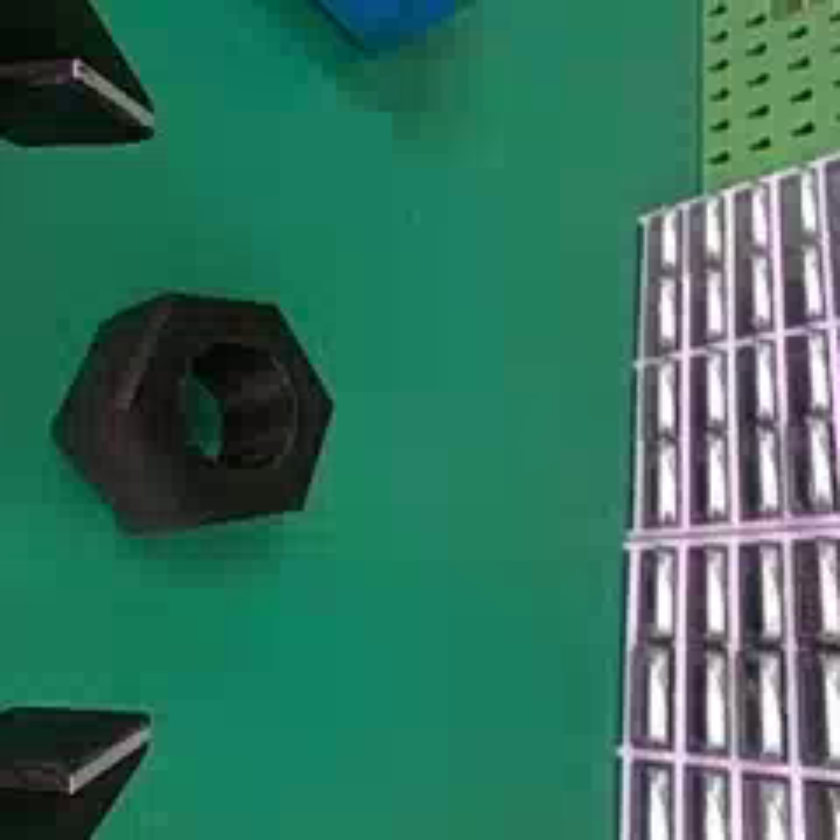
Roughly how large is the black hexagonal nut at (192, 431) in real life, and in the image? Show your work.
True size ≈ 8.5 cm
Edges: (192, 295), (192, 526)
Size in the image = 526 - 295 = 231 px
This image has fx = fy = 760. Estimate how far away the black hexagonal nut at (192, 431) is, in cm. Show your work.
Distance from the camera = focal length · true size / size in the image = 760 · 8.5 / 231 = 28.0 cm
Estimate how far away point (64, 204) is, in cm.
29.3
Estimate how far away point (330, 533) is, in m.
0.384
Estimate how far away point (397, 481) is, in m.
0.428
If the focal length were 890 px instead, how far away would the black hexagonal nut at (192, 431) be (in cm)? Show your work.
Distance from the camera = focal length · true size / size in the image = 890 · 8.5 / 231 = 32.7 cm
